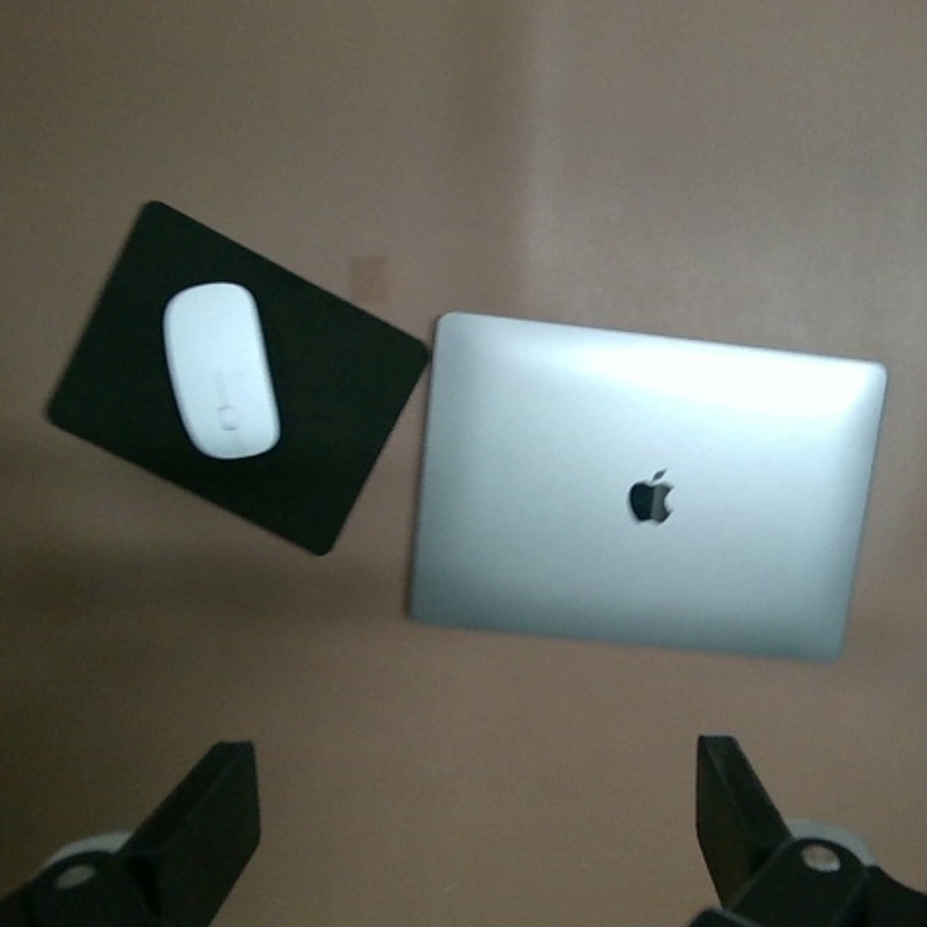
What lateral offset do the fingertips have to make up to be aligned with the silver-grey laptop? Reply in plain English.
Measured sideways from the fingers, the position of the silver-grey laptop is 7.9 cm right.
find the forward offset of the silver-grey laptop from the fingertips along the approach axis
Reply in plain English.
Along the gripper's pointing direction, the silver-grey laptop lies ahead of the fingertips by 34.4 cm.
